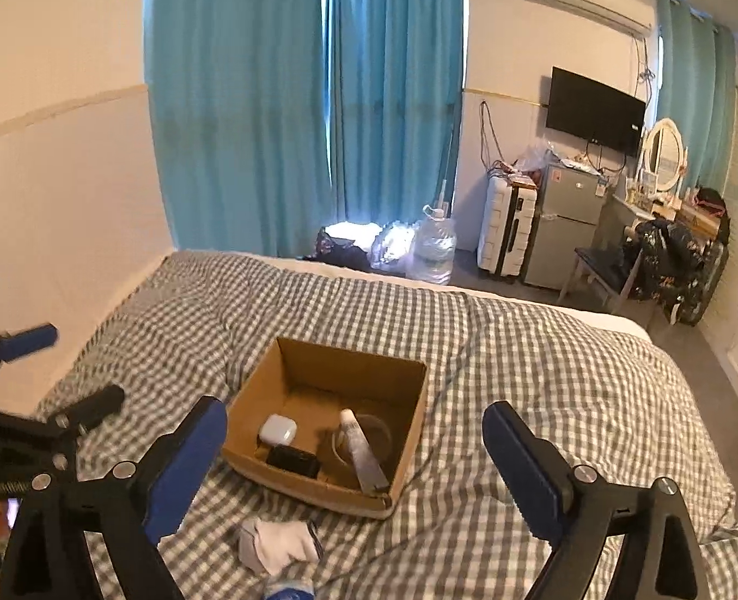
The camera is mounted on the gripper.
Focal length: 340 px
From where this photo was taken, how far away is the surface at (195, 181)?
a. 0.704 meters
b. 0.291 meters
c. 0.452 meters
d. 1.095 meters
d
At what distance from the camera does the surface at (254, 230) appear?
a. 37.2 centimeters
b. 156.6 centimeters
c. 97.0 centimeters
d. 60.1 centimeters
b
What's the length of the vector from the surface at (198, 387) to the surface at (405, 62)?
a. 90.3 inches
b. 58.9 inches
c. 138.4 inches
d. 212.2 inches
a
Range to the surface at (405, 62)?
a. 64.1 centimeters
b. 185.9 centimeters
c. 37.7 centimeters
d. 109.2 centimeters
b
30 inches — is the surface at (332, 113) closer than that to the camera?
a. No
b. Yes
a
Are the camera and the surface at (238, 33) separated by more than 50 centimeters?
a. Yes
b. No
a
